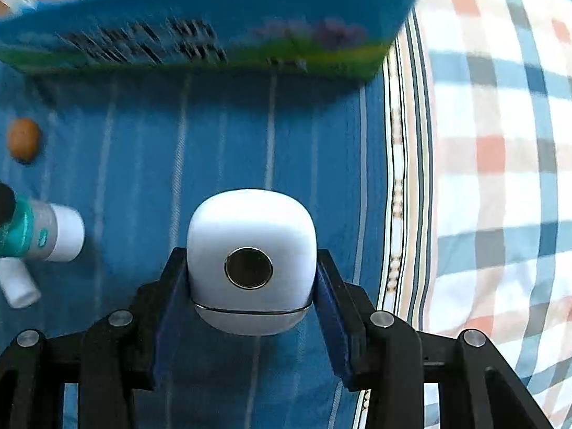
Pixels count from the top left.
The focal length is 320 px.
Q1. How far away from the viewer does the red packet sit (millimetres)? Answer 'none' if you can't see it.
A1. none

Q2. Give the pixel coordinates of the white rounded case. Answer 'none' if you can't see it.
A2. (250,268)

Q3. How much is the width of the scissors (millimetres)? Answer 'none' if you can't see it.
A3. none

